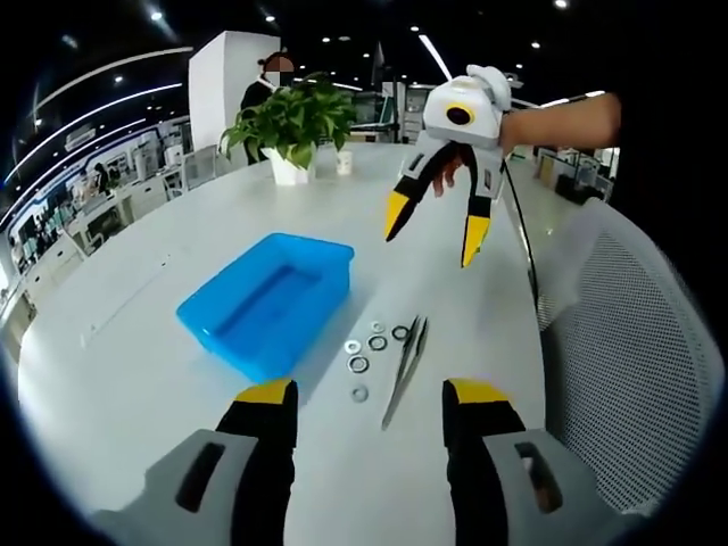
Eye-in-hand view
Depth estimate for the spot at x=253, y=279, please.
10.6 in
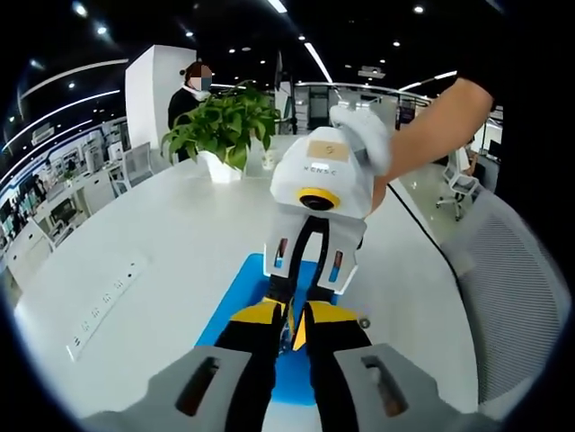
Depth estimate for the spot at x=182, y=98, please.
42.6 in
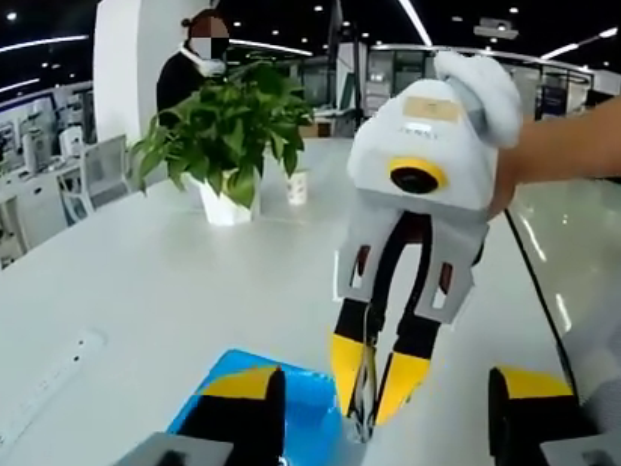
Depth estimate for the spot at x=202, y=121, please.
22.5 in
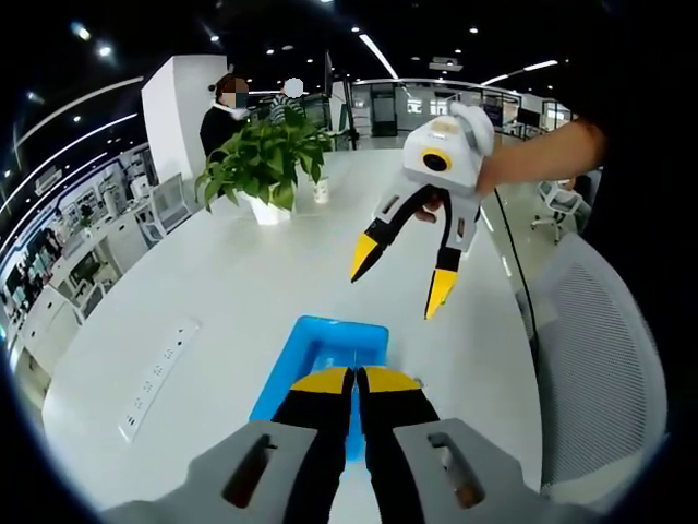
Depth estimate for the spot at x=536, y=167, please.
8.3 in
